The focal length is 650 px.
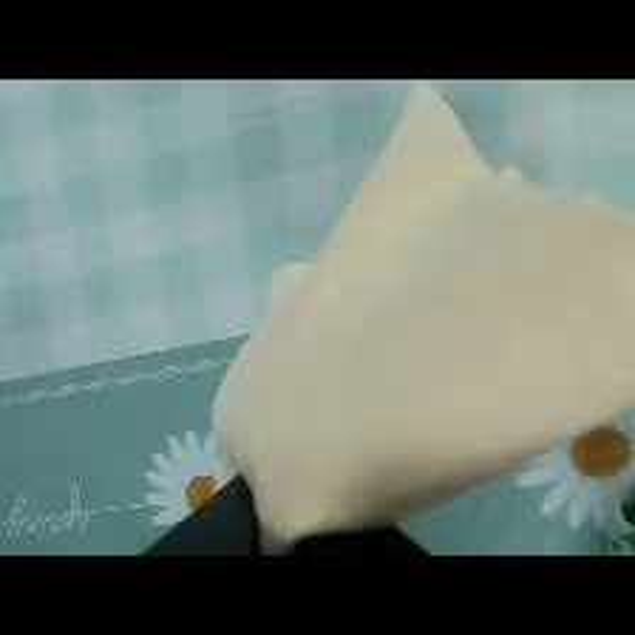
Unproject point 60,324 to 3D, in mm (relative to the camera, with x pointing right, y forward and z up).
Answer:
(-205, 620, 27)

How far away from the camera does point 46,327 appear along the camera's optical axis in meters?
0.625

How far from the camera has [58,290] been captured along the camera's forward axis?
0.610m

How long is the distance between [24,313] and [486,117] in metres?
0.444

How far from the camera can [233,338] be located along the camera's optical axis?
0.567 meters

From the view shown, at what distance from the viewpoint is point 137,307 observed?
59.3 centimetres

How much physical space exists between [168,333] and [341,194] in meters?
0.199

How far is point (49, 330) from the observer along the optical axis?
626 millimetres

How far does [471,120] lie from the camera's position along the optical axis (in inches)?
18.76

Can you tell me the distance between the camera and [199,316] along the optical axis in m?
0.575

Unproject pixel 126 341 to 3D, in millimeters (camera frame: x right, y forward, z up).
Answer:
(-139, 606, 10)

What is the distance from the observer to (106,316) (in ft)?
1.984

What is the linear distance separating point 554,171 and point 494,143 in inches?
1.84

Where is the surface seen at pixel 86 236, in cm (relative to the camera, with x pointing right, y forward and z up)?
(-17.1, 58.9, 10.5)

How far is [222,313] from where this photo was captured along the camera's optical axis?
567 millimetres
